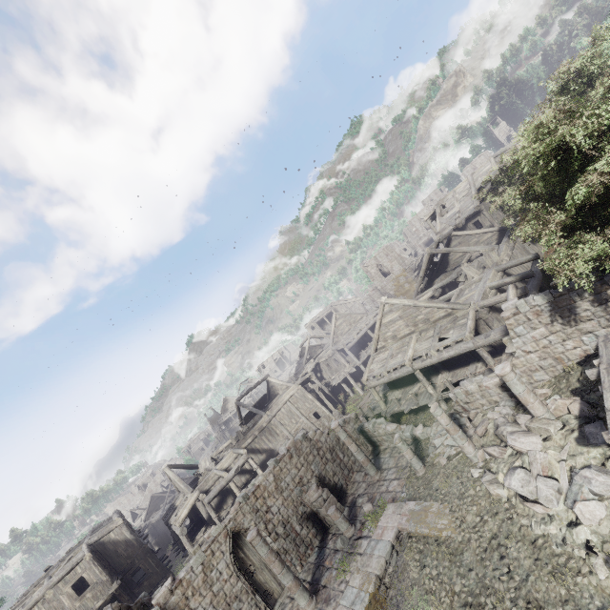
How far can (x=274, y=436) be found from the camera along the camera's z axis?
100 ft

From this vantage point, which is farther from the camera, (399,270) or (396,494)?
(399,270)

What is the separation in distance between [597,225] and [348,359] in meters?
30.8

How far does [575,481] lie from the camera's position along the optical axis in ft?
27.6

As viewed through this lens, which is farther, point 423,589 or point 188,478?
point 188,478

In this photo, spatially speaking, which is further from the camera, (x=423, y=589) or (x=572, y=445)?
(x=423, y=589)

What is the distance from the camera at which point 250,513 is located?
52.5 ft

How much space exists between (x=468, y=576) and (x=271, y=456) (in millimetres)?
22351

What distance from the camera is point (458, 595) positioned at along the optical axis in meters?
9.48

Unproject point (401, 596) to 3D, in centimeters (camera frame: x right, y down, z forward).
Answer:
(351, 1055, 1105)

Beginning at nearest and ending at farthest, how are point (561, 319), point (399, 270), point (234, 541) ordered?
point (561, 319), point (234, 541), point (399, 270)

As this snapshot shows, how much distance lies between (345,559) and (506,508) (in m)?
7.78

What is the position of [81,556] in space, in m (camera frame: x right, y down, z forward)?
(-14.71, 16.53, 20.08)

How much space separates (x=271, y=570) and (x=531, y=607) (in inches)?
478

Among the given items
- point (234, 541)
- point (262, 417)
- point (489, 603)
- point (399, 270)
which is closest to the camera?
point (489, 603)

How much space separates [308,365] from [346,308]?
2419cm

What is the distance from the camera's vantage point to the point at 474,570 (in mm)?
9625

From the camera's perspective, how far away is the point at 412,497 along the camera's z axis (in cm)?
1461

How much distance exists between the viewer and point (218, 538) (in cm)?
1483

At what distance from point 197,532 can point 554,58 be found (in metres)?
118

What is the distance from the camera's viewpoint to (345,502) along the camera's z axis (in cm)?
1827

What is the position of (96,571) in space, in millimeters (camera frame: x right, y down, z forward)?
(-13710, 17537, 20078)

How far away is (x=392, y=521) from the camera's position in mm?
13742
